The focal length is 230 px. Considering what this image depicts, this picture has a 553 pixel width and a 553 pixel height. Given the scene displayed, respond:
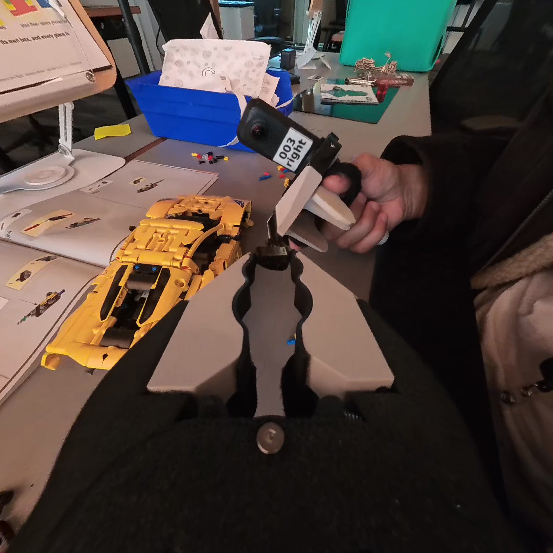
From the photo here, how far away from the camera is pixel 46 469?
6.58 inches

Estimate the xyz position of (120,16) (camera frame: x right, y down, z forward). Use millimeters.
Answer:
(-994, -1660, 1482)

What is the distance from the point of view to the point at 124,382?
0.064 m

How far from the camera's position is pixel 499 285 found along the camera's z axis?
257 mm

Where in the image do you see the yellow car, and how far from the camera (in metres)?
(155,278), 0.199 metres

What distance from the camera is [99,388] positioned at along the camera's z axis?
63 millimetres

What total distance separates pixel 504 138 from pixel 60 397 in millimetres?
501

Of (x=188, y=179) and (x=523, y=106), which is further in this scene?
(x=523, y=106)

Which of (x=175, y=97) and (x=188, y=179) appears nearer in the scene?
(x=188, y=179)

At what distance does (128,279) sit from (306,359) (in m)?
0.187

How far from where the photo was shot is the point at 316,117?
634mm

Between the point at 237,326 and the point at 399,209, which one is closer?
the point at 237,326

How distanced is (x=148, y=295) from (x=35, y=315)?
143mm

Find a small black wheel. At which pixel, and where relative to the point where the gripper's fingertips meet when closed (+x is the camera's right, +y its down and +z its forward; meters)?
(271,258), offset (-0.003, 0.003, -0.011)

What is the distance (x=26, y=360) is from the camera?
0.209 meters

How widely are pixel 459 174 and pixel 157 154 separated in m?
0.528

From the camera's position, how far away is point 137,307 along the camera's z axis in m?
0.213

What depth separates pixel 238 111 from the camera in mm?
435

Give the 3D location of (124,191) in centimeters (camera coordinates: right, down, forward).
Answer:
(-25.7, -14.5, 39.3)
